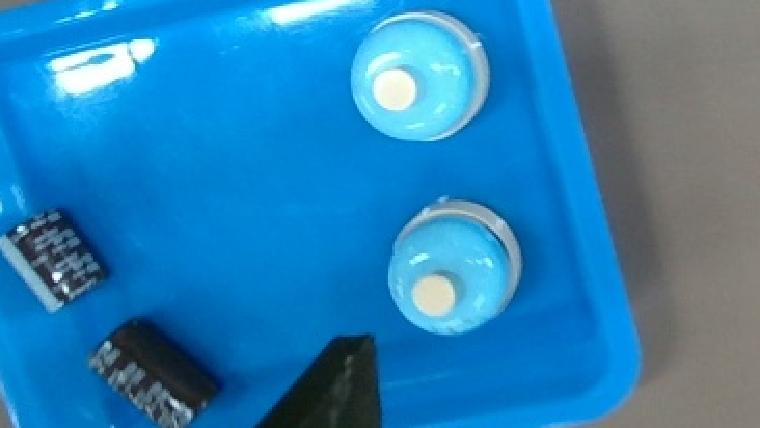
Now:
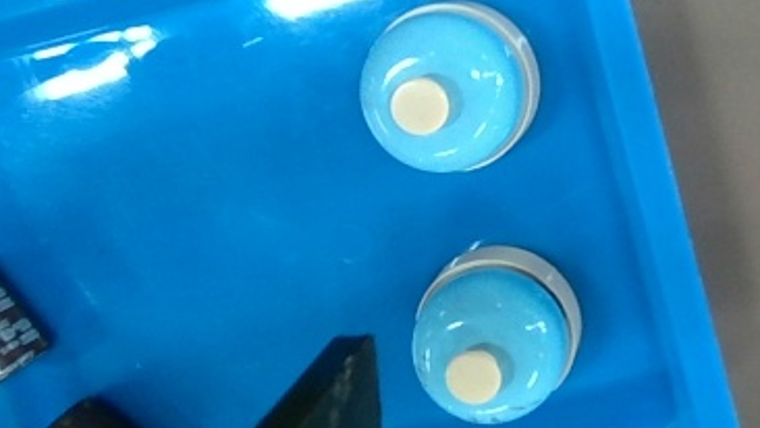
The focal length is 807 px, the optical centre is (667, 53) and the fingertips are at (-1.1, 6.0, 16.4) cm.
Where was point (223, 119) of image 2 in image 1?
[237, 102]
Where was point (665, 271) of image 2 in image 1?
[579, 217]
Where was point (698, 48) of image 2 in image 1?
[610, 50]
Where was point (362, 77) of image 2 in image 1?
[352, 68]
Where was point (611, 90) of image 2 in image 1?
[539, 82]
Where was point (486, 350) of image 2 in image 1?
[445, 275]
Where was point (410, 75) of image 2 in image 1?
[387, 66]
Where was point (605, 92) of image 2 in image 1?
[535, 84]
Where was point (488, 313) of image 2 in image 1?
[447, 249]
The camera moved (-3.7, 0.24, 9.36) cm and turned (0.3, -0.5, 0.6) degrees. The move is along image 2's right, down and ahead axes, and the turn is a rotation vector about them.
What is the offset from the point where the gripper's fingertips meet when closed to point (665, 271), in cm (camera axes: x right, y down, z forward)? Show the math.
Same point in image 1: (579, 217)
Lens distortion: small
Without the rotation = (579, 217) rotated by (-0.3, 0.5, -0.6) degrees = (588, 222)
Shift in x = 588 − 665 = -77 px
Pixels from centre = 588 − 667 = -79 px
Depth = (focal length × move right − pixels from centre × move ahead) ÷ shift = (807 × (-3.7) − (-79) × 9.36) ÷ (-77) = (-2985.9 − (-739.44)) ÷ (-77) = -2246.46 ÷ (-77) = 29.2 cm
Right of the camera = (x − centre x) × depth ÷ focal length = (665 − 667) × 29.2 ÷ 807 = -0.1 cm
Down from the camera = (y − centre y) × depth ÷ focal length = (271 − 53) × 29.2 ÷ 807 = 7.9 cm
Offset = (right, down, depth) − fingertips = (-0.1, 7.9, 29.2) − (-1.1, 6.0, 16.4) = (1.0, 1.9, 12.8) cm
Would closing now pinch that exact spot? no
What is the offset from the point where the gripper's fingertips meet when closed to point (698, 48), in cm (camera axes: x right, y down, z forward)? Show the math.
Same point in image 1: (610, 50)
Lens distortion: small
Without the rotation = (610, 50) rotated by (-0.3, 0.5, -0.6) degrees = (617, 55)
Shift in x = 617 − 698 = -81 px
Pixels from centre = 617 − 667 = -50 px
Depth = (focal length × move right − pixels from centre × move ahead) ÷ shift = (807 × (-3.7) − (-50) × 9.36) ÷ (-81) = (-2985.9 − (-468)) ÷ (-81) = -2517.9 ÷ (-81) = 31.1 cm
Right of the camera = (x − centre x) × depth ÷ focal length = (698 − 667) × 31.1 ÷ 807 = 1.2 cm
Down from the camera = (y − centre y) × depth ÷ focal length = (48 − 53) × 31.1 ÷ 807 = -0.2 cm
Offset = (right, down, depth) − fingertips = (1.2, -0.2, 31.1) − (-1.1, 6.0, 16.4) = (2.3, -6.2, 14.7) cm
Would closing now pinch that exact spot? no
